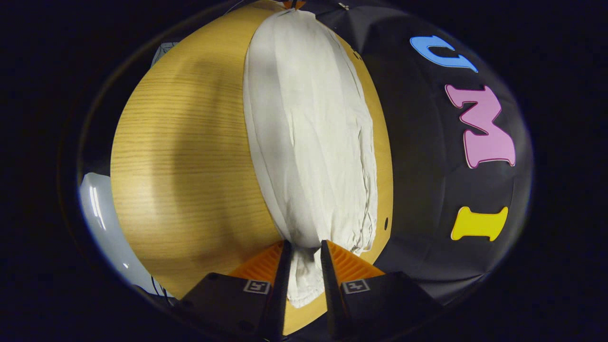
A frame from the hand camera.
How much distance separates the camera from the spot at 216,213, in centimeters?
10 centimeters
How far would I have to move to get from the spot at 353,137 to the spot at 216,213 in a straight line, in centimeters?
26 centimeters
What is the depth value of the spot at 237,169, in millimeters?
112 millimeters
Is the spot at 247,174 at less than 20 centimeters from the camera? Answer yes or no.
yes
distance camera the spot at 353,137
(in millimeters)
270 millimeters
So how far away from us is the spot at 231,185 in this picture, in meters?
0.11 meters
